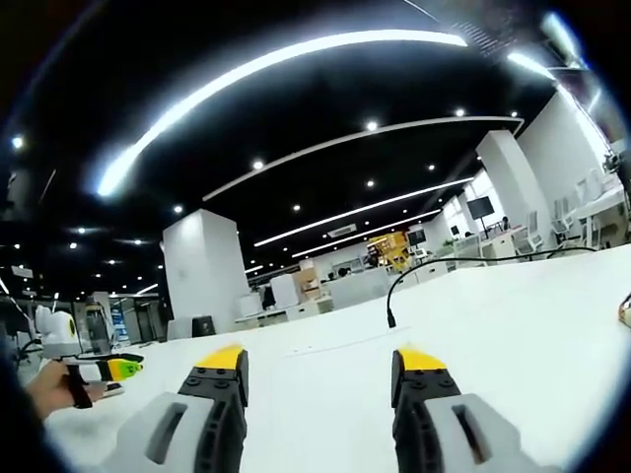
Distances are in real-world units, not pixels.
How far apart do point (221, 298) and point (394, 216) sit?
451.2 cm

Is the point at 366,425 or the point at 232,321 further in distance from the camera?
the point at 232,321

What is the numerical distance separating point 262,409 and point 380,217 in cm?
540.1

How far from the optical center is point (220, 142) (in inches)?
86.35

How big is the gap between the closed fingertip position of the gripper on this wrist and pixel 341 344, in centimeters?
36.4

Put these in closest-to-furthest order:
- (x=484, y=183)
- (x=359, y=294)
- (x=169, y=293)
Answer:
(x=359, y=294) < (x=169, y=293) < (x=484, y=183)

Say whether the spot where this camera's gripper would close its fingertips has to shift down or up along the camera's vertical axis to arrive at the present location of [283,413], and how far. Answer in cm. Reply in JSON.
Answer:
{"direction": "down", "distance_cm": 14.8}

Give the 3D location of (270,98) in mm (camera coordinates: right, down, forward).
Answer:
(-537, -1694, 1809)

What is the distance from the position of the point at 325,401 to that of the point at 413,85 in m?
3.098

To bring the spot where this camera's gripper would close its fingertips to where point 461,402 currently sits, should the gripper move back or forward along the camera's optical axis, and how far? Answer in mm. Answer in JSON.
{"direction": "back", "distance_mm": 72}

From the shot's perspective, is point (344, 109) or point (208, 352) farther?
point (344, 109)

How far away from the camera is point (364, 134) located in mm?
2496

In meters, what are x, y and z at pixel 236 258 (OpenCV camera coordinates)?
(-1.479, 0.143, 3.516)

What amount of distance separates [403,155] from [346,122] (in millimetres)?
1597

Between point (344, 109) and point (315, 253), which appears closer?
point (344, 109)

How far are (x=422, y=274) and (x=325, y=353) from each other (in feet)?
7.142

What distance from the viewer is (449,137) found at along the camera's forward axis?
299.0 centimetres

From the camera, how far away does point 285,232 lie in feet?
17.131

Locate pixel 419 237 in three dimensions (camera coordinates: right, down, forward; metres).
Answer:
(2.524, -0.320, 4.815)

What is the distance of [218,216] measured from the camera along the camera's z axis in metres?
3.272

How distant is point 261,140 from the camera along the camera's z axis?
2.442 metres

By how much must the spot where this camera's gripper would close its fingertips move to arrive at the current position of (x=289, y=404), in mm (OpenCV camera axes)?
(-51, 151, 94)

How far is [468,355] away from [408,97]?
3099 mm

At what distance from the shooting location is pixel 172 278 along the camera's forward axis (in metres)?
2.742

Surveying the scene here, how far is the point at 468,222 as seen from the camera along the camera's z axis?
4971 millimetres

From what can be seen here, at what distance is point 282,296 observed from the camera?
252.4 cm

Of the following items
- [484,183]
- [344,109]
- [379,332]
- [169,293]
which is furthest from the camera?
[484,183]
